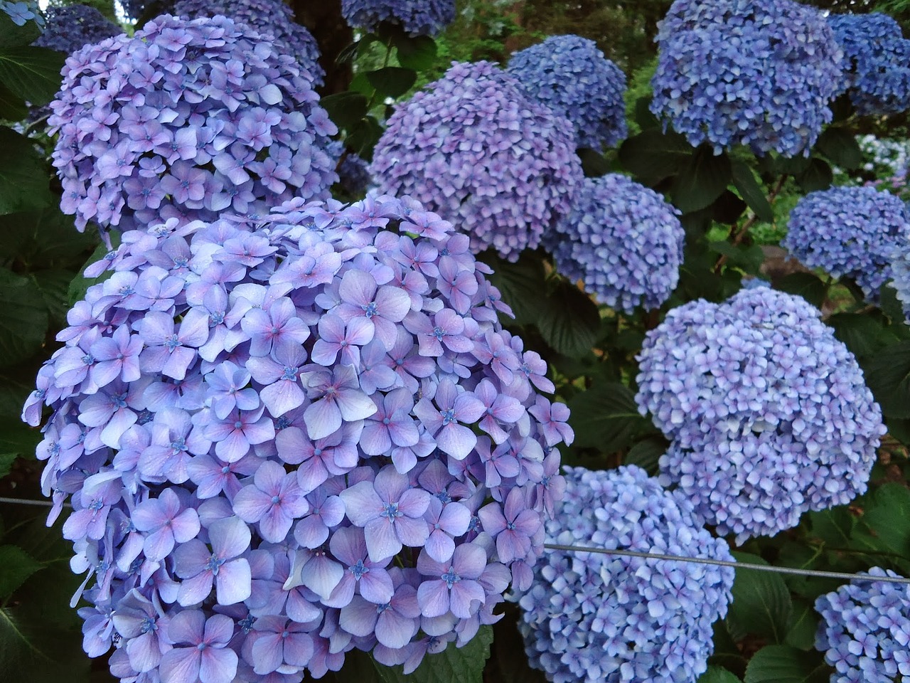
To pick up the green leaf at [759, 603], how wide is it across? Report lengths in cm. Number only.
7.5
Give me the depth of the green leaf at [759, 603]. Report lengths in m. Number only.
0.746
